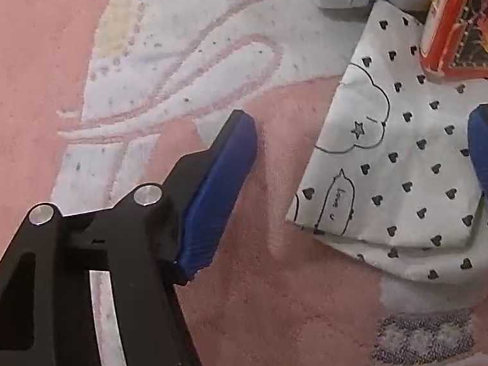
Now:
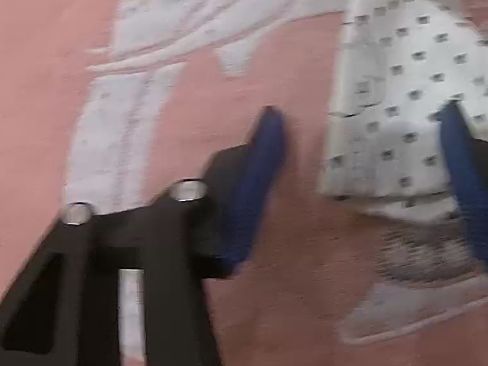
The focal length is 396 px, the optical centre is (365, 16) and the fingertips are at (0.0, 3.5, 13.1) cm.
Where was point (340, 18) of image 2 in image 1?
[331, 84]
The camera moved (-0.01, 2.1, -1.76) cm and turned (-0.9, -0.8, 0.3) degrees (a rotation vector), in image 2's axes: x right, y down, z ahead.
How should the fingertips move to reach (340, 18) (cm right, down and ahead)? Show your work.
Same point in image 1: (331, 84)
Lens distortion: small
Corrected for the turn = (331, 84) rotated by (0.9, 0.8, -0.3) degrees = (337, 78)
Parallax in y = 78 - 18 = 60 px
Pixels from centre = 78 - 16 = 62 px
Depth = (focal length * move down - pixels from centre * move ahead) / parallax = (396 * 2.1 - 62 * (-1.76)) / 60 = (831.6 - (-109.12)) / 60 = 940.72 / 60 = 15.7 cm
Right of the camera = (x - centre x) * depth / focal length = (340 - 365) * 15.7 / 396 = -1.0 cm
Down from the camera = (y - centre y) * depth / focal length = (18 - 16) * 15.7 / 396 = 0.1 cm
Offset = (right, down, depth) - fingertips = (-1.0, 0.1, 15.7) - (0.0, 3.5, 13.1) = (-1.0, -3.4, 2.6) cm
Between the fingers? no
